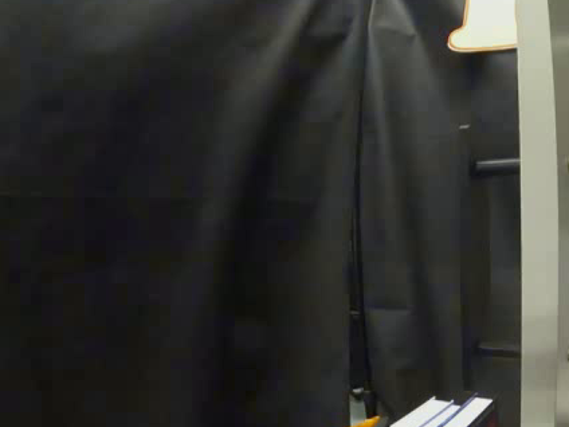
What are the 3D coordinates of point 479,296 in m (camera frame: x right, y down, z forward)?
(0.326, 0.163, 0.661)

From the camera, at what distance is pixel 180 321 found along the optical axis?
57.5cm

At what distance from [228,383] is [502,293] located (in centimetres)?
48.4

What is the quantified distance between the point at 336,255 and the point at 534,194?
594mm

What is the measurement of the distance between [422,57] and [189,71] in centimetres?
44.5

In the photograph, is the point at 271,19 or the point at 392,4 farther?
the point at 392,4

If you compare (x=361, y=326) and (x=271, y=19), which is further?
(x=361, y=326)

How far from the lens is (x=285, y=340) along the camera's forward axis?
694 millimetres

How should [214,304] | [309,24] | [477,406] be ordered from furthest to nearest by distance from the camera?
1. [309,24]
2. [214,304]
3. [477,406]

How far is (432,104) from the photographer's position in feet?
2.38

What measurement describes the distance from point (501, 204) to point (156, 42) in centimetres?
60.3

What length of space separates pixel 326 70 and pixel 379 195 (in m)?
0.27

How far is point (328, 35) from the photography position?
72.8 centimetres

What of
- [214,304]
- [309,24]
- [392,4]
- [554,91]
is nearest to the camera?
[554,91]

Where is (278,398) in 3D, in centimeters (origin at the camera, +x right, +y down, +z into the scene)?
(-3.7, 34.7, 68.5)

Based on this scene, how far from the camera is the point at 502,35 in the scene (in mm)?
625

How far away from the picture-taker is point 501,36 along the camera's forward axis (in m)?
0.63

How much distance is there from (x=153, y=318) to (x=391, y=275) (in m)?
0.41

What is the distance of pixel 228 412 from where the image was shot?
622 millimetres

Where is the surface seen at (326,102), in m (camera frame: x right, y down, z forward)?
(0.062, -0.214, 0.723)

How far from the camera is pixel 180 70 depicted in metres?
0.54

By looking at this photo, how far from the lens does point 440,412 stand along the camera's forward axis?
48.8cm

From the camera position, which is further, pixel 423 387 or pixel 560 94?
pixel 423 387
